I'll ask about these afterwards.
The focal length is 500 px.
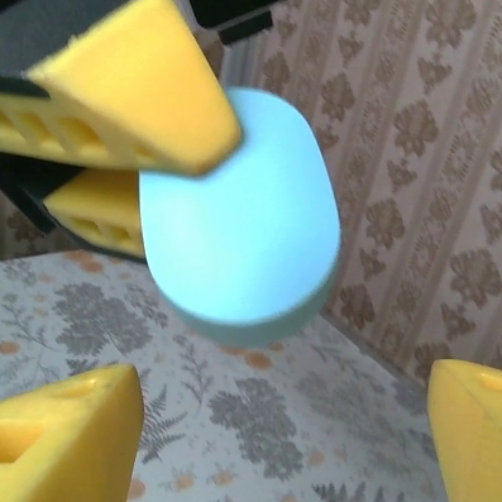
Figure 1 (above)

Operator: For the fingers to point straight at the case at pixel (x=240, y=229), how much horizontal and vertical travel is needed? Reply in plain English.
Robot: The end effector points straight at the case at pixel (x=240, y=229) after shifting 9 mm left and 26 mm up.
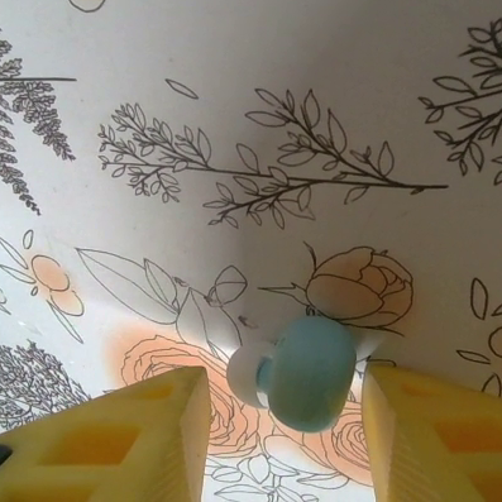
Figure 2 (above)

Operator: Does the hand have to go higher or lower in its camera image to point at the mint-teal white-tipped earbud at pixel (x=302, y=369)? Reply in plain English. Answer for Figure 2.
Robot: Aiming the end effector at the mint-teal white-tipped earbud at pixel (x=302, y=369) requires, in the camera image, a move up.
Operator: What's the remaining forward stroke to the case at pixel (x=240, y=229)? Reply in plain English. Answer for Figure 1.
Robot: The approach depth from the fingertips to the case at pixel (x=240, y=229) is about 14 mm.
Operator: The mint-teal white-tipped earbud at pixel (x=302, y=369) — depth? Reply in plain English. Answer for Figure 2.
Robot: From the look of it, the mint-teal white-tipped earbud at pixel (x=302, y=369) is 83 mm from the camera.
